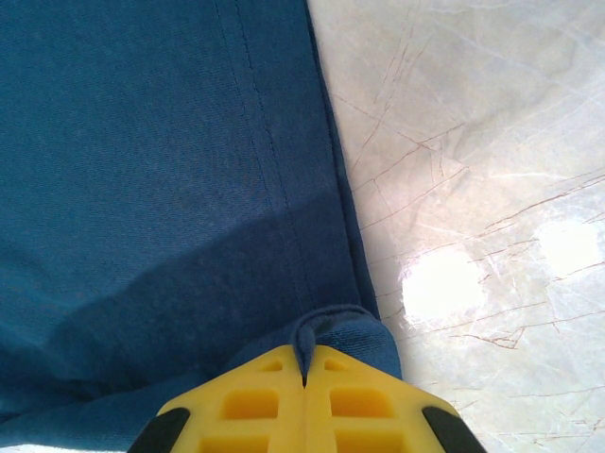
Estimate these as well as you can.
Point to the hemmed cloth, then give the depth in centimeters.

142,170, 14 cm

